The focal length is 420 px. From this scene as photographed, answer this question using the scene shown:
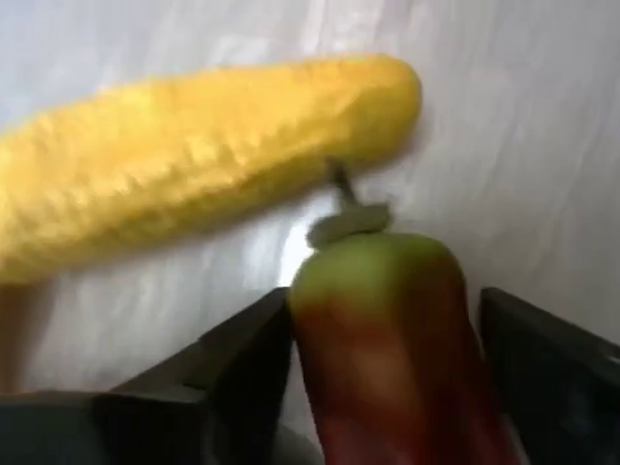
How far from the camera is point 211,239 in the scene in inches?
5.09

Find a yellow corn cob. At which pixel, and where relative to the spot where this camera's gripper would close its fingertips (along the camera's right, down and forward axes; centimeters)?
[178, 155], offset (-4.9, -3.7, -1.2)

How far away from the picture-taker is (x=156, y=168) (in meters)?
0.096

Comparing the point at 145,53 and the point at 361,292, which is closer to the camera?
the point at 361,292

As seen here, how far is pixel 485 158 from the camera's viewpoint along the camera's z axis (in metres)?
0.116

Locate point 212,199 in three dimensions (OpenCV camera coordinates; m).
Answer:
(-0.023, -0.008, 0.101)

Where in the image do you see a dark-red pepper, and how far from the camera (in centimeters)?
(377, 349), 8.4 centimeters

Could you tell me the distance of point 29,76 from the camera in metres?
0.146

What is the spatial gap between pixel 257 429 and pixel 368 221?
0.188ft

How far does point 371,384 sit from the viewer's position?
3.28 inches

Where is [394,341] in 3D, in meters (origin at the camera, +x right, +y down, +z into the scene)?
(0.017, 0.022, 0.083)

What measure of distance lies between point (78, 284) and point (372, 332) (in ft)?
0.326

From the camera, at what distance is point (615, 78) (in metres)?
0.110

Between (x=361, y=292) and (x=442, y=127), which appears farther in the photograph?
(x=442, y=127)

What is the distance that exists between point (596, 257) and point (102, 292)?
14.5 centimetres

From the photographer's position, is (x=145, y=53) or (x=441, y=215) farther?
(x=145, y=53)

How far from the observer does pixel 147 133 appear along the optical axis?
3.81 inches

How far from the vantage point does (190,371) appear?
6.5 cm

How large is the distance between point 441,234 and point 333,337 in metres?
0.048
